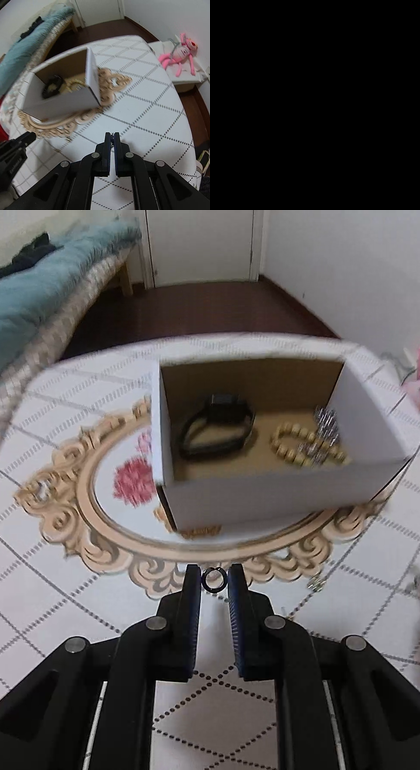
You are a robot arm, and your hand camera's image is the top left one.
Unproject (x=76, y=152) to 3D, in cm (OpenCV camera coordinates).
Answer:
(-5.6, 9.2, 17.2)

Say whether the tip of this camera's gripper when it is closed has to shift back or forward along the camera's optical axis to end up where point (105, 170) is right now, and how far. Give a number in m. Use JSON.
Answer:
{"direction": "back", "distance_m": 0.070}

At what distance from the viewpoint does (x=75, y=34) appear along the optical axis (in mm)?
1538

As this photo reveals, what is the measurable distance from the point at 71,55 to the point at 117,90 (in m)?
0.139

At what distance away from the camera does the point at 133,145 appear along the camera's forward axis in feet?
0.513

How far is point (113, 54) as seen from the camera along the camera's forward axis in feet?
0.888

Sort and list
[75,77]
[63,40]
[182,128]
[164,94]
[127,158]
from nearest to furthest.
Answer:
[127,158]
[182,128]
[164,94]
[75,77]
[63,40]

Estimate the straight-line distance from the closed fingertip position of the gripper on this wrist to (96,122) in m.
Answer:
0.070

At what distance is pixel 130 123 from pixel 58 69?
0.730 ft

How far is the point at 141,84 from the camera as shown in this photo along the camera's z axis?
0.205 meters

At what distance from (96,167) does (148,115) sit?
144 millimetres

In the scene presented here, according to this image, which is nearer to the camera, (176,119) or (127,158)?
(127,158)

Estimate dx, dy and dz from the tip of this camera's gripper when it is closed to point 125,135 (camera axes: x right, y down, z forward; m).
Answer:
(0.025, 0.012, 0.040)

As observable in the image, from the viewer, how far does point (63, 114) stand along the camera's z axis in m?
0.212

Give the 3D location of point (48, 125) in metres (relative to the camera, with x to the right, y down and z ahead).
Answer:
(-0.142, 0.048, 0.215)

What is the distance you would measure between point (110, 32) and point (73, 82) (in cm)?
145.9

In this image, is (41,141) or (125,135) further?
(41,141)

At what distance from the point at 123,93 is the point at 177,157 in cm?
16.7

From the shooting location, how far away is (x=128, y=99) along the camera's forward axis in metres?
0.196

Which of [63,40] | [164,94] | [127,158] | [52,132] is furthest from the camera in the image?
[63,40]

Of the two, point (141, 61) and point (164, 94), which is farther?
point (141, 61)

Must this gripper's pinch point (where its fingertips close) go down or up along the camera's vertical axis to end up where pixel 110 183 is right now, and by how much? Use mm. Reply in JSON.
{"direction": "down", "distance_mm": 93}

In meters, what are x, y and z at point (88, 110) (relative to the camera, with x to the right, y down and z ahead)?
(-0.036, 0.012, 0.206)

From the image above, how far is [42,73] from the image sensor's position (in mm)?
230

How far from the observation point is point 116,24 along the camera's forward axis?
1380mm

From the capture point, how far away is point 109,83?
8.83 inches
